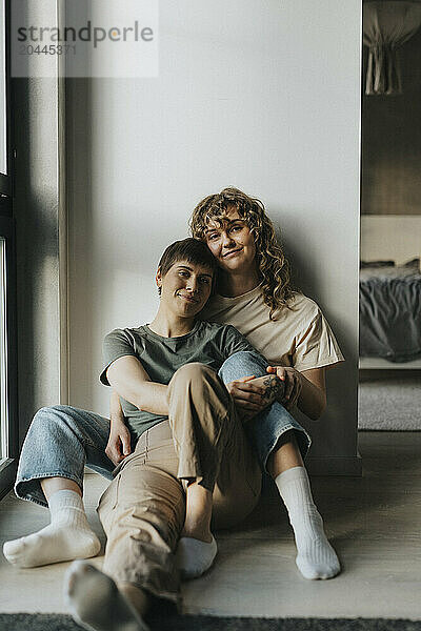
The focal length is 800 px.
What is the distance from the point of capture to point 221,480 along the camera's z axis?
6.27 feet

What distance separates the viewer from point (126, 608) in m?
1.35

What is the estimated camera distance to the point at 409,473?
2.64 meters

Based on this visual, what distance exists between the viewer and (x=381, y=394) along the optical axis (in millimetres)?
4332

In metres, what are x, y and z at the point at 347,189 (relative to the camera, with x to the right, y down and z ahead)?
(0.44, -0.40, 2.55)

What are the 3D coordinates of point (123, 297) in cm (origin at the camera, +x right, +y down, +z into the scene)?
(-28, -6, 260)

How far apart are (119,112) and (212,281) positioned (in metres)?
0.68

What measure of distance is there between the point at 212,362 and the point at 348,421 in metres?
0.63

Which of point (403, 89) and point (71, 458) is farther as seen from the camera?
point (403, 89)

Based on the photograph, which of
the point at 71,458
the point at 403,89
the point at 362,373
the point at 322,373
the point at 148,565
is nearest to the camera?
the point at 148,565

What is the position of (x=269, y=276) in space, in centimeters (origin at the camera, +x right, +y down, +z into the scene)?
(18, -12, 249)

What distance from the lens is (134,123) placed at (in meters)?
2.56

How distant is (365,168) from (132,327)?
3.96 m

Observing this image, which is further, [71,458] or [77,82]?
[77,82]

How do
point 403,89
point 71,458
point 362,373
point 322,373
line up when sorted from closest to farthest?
point 71,458 → point 322,373 → point 362,373 → point 403,89

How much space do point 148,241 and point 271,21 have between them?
2.58 ft

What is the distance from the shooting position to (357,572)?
1769 mm

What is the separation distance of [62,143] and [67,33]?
0.34m

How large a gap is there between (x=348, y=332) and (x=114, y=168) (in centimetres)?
92

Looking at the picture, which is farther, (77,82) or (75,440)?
(77,82)

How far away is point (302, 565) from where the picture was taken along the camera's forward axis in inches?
69.3

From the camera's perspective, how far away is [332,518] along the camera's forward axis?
2.15 metres

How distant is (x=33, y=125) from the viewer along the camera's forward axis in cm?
250
